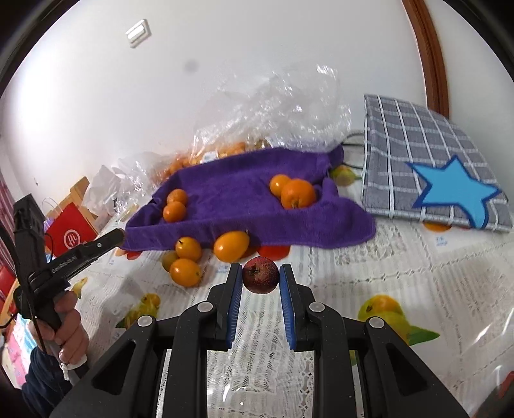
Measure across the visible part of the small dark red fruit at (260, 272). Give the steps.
True size ≈ 2.3 cm
Opposite edges: (260, 256), (260, 294)
Size in pixels = 294 − 256 = 38 px
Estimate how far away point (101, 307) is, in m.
0.204
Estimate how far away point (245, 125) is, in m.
0.451
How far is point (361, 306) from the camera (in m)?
0.137
